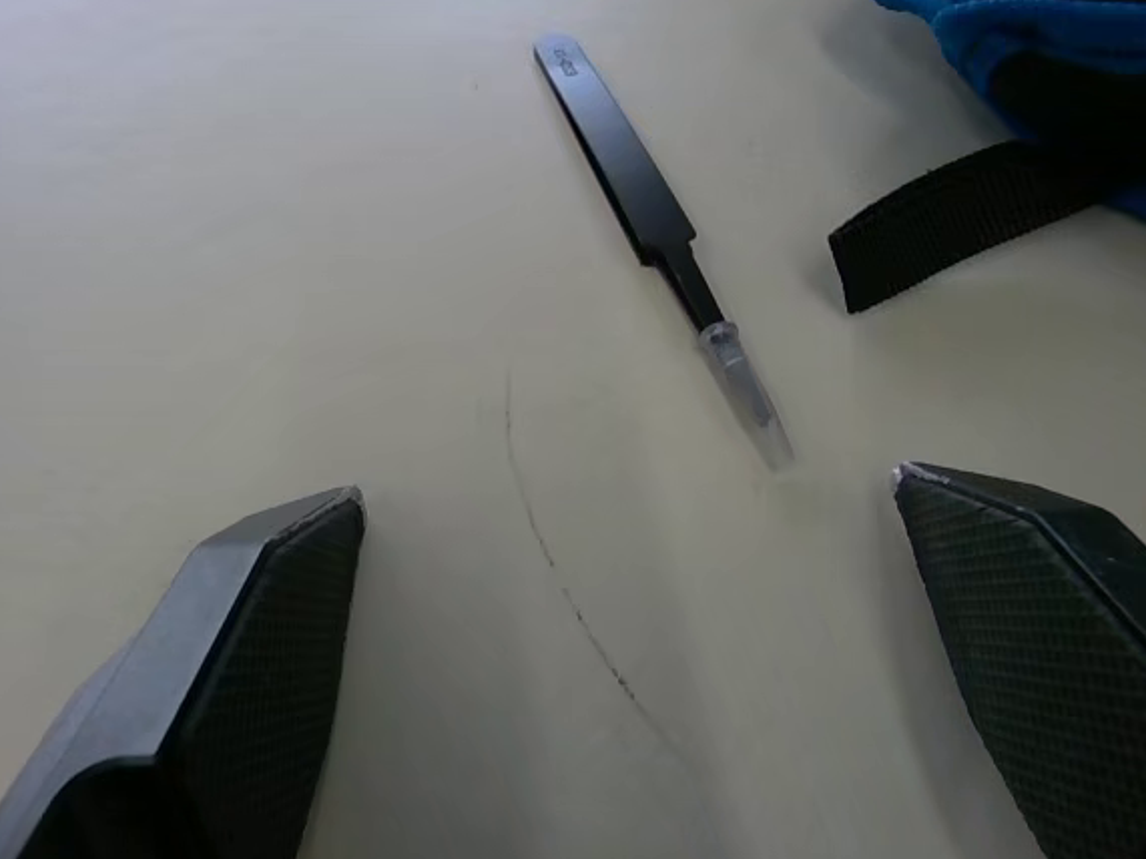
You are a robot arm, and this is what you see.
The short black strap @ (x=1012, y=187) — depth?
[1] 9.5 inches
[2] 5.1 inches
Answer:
[2] 5.1 inches
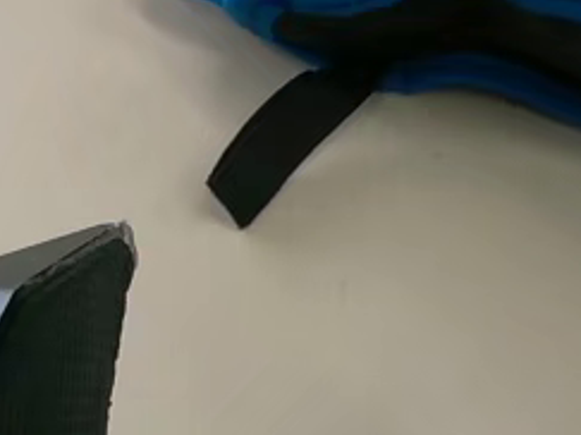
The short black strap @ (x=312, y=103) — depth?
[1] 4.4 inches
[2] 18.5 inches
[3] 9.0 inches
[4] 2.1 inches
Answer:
[3] 9.0 inches
